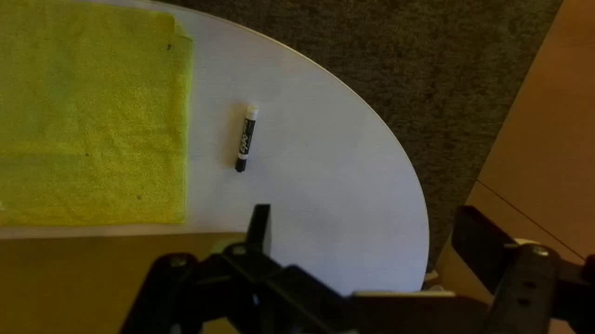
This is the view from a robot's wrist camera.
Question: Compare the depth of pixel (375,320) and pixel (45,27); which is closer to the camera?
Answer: Pixel (375,320).

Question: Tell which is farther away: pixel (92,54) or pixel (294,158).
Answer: Pixel (294,158).

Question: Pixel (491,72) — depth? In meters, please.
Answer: About 1.267 meters.

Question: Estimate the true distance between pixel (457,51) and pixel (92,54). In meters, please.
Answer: About 1.138 meters.

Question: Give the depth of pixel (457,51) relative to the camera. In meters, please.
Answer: About 1.201 meters.

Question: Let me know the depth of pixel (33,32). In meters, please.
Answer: About 0.453 meters.

